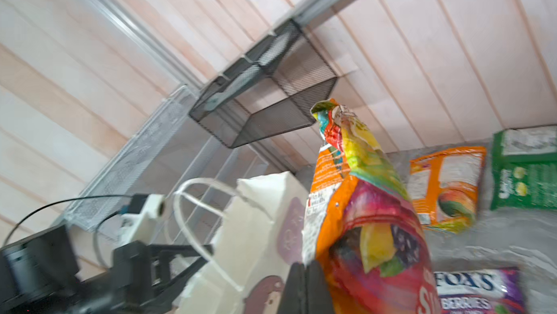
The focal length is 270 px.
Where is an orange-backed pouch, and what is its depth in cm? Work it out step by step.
Pixel: (444, 178)
Edges: (437, 229), (449, 148)
Span in pixels = sqrt((449 - 437)^2 + (229 - 148)^2) = 82 px
Real span: about 14.3 cm
Distance = focal length * real span / span in pixels = 270 * 14.3 / 82 = 47.1 cm
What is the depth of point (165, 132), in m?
0.64
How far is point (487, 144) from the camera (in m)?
0.49
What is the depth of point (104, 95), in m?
0.70
